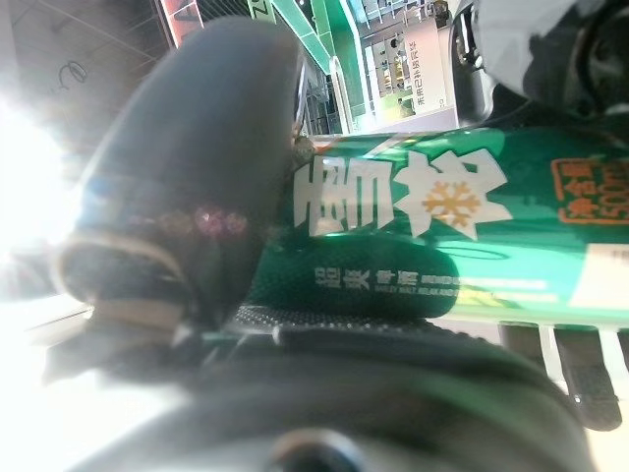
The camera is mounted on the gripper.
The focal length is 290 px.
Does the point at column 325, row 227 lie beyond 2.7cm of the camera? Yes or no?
Yes
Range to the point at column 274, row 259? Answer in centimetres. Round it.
6
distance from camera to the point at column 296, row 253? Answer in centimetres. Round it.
6
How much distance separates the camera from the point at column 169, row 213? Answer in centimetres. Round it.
5
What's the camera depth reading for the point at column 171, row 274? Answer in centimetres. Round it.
5
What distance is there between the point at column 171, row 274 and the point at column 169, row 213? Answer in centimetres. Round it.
1
